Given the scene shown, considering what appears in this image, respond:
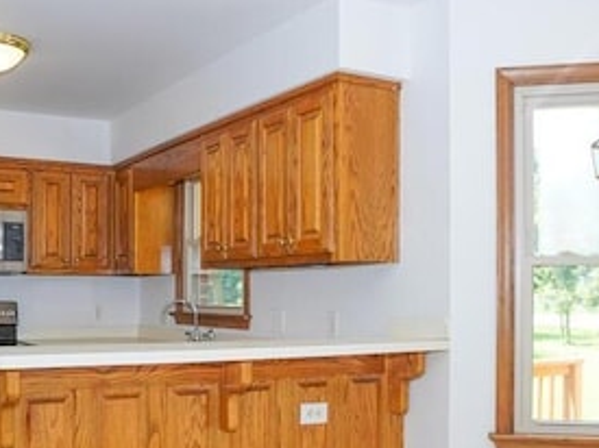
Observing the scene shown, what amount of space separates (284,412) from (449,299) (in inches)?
32.0

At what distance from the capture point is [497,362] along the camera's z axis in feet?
10.9

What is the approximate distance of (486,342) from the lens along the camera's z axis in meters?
3.34

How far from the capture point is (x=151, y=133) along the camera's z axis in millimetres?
5282

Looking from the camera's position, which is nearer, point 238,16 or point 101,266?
point 238,16

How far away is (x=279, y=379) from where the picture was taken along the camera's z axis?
324cm

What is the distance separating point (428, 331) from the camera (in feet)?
11.4

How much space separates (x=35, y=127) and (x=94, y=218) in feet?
2.44

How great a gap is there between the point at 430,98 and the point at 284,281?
1351 mm

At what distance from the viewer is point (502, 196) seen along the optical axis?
3366 millimetres

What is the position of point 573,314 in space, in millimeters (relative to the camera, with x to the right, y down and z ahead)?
(1092, 366, 3349)

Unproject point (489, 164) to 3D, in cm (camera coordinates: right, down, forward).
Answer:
(75, -23, 340)

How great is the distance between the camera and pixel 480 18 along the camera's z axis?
11.4 feet

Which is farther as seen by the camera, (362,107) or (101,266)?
(101,266)

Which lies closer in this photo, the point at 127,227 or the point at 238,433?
the point at 238,433

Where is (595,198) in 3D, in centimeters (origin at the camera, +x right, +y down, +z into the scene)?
(116, -9, 334)

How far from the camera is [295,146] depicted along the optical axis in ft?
12.3

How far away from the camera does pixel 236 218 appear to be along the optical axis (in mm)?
4172

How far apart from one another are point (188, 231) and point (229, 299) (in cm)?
76

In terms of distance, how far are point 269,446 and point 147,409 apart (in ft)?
1.80

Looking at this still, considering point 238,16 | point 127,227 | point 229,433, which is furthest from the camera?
point 127,227

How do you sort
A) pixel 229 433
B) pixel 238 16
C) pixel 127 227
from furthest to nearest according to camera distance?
pixel 127 227 → pixel 238 16 → pixel 229 433

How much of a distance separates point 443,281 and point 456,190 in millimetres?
373
